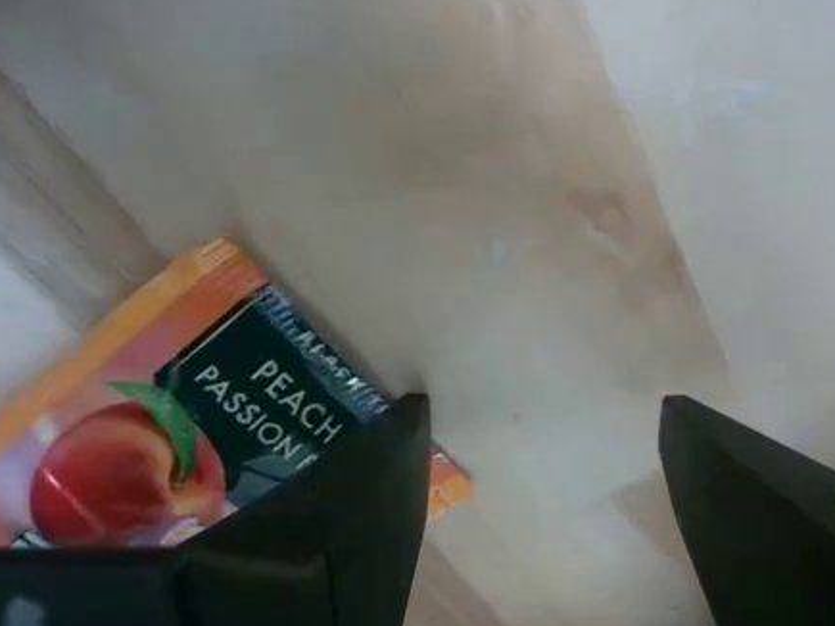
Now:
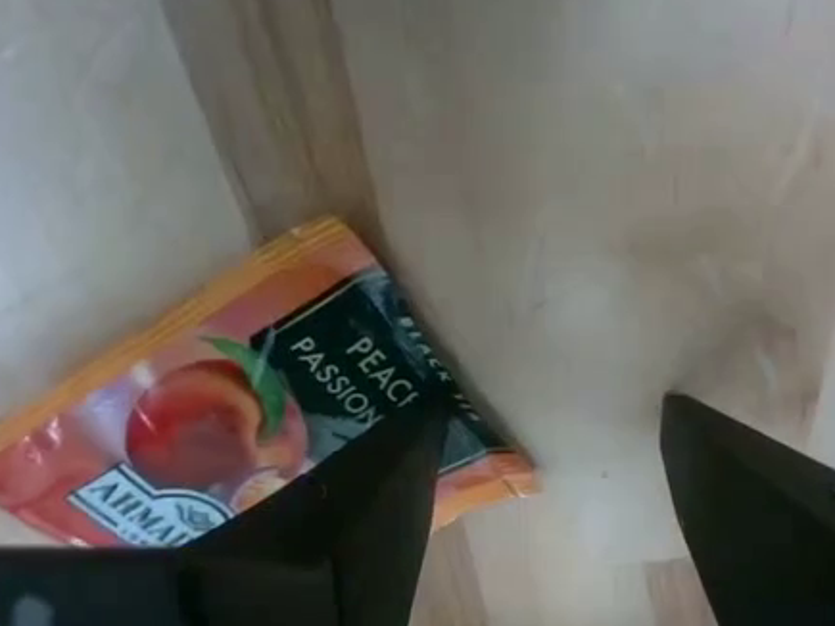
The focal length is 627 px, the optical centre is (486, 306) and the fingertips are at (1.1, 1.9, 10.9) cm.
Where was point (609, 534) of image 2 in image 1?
[561, 479]
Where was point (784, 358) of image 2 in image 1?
[617, 226]
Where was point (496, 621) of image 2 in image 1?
[498, 603]
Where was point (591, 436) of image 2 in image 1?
[488, 374]
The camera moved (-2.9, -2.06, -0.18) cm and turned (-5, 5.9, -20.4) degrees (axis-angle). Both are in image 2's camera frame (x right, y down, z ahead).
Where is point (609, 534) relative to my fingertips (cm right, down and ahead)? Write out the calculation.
In image 1: (561, 479)
Lens distortion: small
With the camera's turn undone = (561, 479) rotated by (5, -5.9, 20.4) degrees = (443, 426)
Shift in x = 443 - 609 = -166 px
Pixels from centre = 443 - 486 = -43 px
Depth = (focal length * move right - pixels from centre * move ahead) / shift = (627 * (-2.9) - (-43) * (-0.18)) / (-166) = (-1818.3 - 7.74) / (-166) = -1826.04 / (-166) = 11.0 cm
Right of the camera = (x - centre x) * depth / focal length = (609 - 486) * 11.0 / 627 = 2.2 cm
Down from the camera = (y - centre y) * depth / focal length = (534 - 306) * 11.0 / 627 = 4.0 cm
Offset = (right, down, depth) - fingertips = (2.2, 4.0, 11.0) - (1.1, 1.9, 10.9) = (1.1, 2.1, 0.1) cm
Between the fingers? no
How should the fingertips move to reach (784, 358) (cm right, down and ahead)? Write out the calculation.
In image 1: (617, 226)
Lens distortion: small
With the camera's turn undone = (617, 226) rotated by (5, -5.9, 20.4) degrees = (582, 212)
Shift in x = 582 - 784 = -202 px
Pixels from centre = 582 - 486 = 96 px
Depth = (focal length * move right - pixels from centre * move ahead) / shift = (627 * (-2.9) - 96 * (-0.18)) / (-202) = (-1818.3 - (-17.28)) / (-202) = -1801.02 / (-202) = 8.9 cm
Right of the camera = (x - centre x) * depth / focal length = (784 - 486) * 8.9 / 627 = 4.2 cm
Down from the camera = (y - centre y) * depth / focal length = (358 - 306) * 8.9 / 627 = 0.7 cm
Offset = (right, down, depth) - fingertips = (4.2, 0.7, 8.9) - (1.1, 1.9, 10.9) = (3.1, -1.2, -2.0) cm
Between the fingers? maybe
